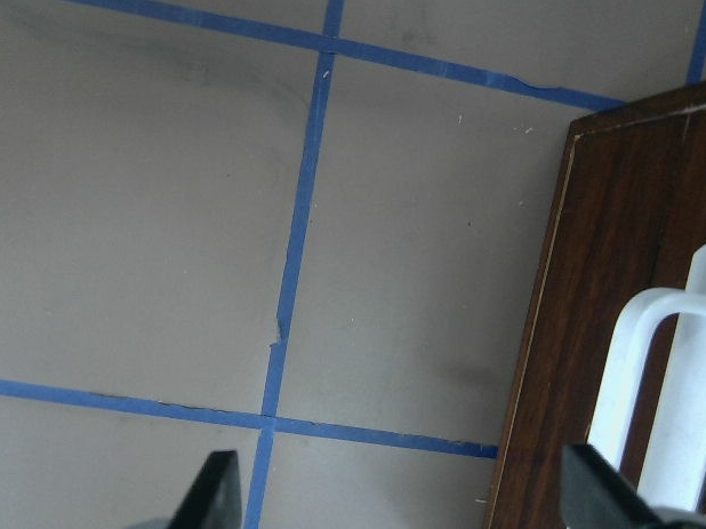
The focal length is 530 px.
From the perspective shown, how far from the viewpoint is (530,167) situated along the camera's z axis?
0.341 m

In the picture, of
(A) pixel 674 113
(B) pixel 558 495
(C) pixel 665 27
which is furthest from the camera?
(C) pixel 665 27

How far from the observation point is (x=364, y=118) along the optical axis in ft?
1.080

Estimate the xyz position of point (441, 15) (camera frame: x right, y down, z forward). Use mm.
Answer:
(55, -154, 324)

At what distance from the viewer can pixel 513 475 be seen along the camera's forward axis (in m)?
0.331

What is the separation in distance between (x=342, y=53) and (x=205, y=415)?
0.247m

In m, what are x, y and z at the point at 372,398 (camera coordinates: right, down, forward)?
(0.013, 0.090, 0.355)

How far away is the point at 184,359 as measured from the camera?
34.2cm

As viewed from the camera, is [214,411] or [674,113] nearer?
[674,113]

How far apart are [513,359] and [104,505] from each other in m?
0.290

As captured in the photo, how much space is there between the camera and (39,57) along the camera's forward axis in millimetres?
311

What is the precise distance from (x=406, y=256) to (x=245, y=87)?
0.145 metres

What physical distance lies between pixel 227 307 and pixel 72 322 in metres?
0.096

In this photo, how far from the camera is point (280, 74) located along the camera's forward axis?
0.322m

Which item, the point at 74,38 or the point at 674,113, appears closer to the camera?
the point at 674,113

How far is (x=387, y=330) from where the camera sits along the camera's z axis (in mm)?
350

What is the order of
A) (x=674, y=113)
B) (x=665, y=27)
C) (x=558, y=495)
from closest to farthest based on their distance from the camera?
(x=674, y=113) → (x=558, y=495) → (x=665, y=27)

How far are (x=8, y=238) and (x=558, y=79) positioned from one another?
1.168ft

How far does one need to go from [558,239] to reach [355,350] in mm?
147

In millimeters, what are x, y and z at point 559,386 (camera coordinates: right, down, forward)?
(116, 69, 296)

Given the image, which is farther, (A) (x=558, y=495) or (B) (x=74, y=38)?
(B) (x=74, y=38)

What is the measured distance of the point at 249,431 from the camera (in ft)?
1.154

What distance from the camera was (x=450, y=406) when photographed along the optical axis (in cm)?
36.0
